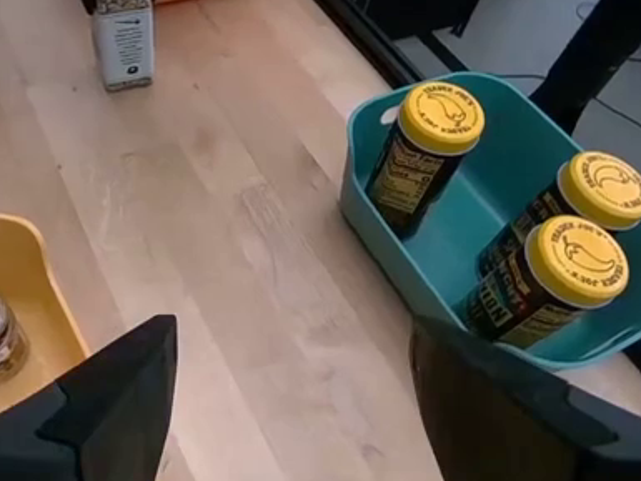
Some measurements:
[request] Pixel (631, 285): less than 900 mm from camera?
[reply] yes
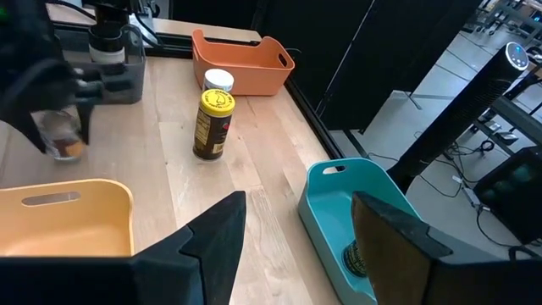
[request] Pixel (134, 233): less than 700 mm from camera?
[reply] yes
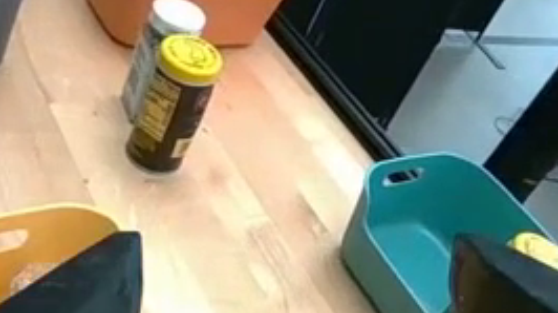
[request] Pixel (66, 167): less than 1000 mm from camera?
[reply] yes
